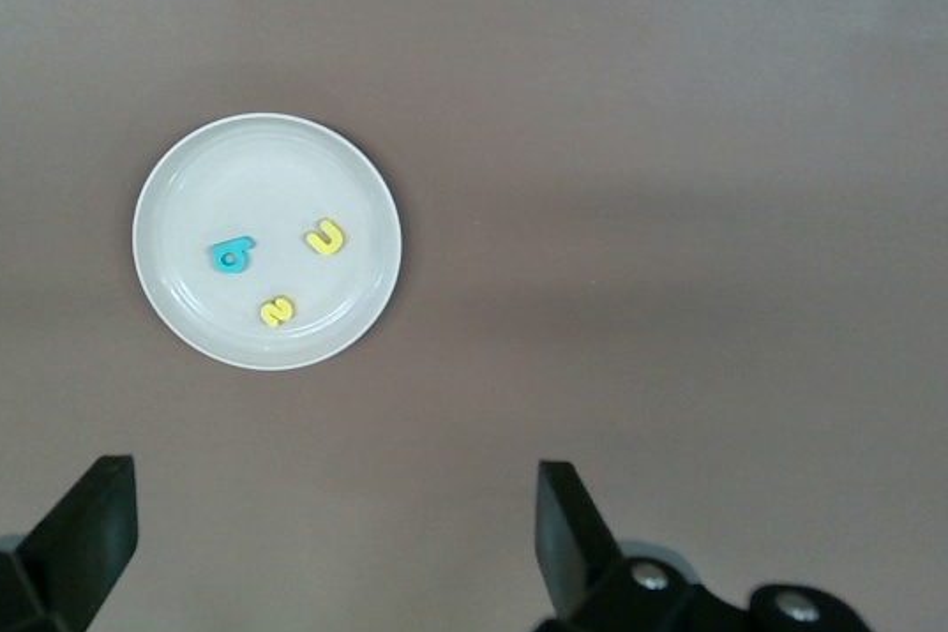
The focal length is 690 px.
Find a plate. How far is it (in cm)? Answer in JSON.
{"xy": [267, 237], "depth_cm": 53.0}
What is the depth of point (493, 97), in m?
0.513
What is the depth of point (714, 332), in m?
0.567
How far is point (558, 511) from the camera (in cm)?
12.7
